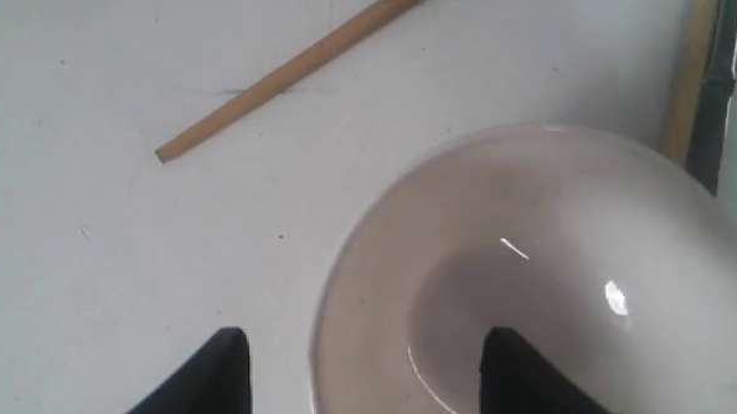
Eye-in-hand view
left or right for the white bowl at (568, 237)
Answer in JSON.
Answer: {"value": "right"}
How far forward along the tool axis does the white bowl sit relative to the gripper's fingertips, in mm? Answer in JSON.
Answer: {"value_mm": 63}
